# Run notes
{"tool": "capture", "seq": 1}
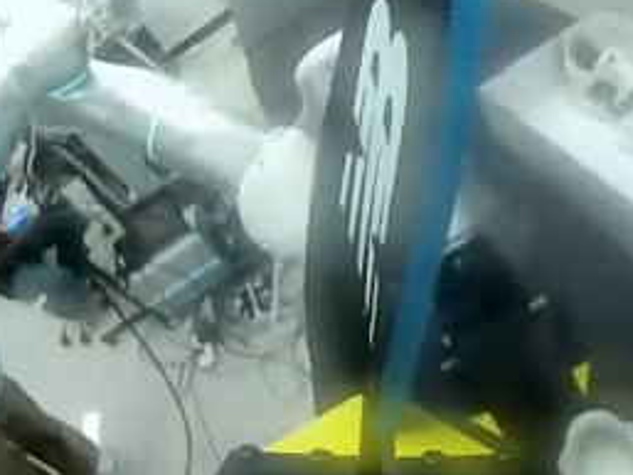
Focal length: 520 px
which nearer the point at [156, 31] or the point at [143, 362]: The point at [143, 362].
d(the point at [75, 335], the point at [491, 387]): 2.76 meters.
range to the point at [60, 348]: 2.73 meters.
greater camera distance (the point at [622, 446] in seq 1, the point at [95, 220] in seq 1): The point at [95, 220] in seq 1.
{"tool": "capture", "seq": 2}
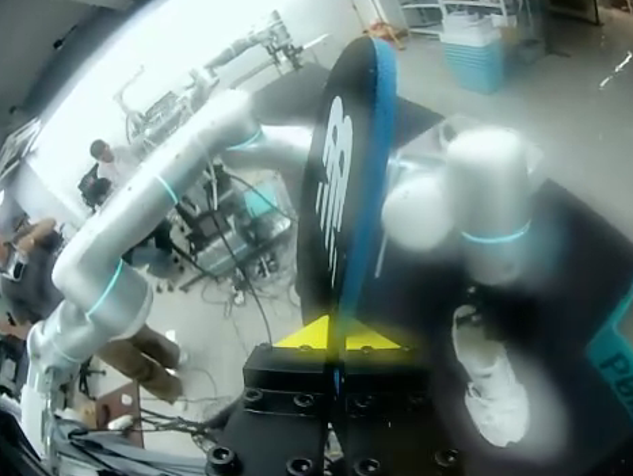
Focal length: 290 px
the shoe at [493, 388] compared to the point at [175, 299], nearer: The shoe at [493, 388].
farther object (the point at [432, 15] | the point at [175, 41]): The point at [432, 15].
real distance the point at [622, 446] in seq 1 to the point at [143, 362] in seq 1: 2.15 meters.
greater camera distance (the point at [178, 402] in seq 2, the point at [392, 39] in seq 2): The point at [392, 39] in seq 2.
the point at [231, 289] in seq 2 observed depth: 2.11 meters.
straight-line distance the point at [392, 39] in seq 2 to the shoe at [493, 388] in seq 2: 5.17 meters.
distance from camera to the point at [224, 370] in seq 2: 1.70 meters.
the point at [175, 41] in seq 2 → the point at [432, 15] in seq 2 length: 4.15 meters.
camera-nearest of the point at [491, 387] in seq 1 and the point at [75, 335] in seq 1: The point at [491, 387] in seq 1.
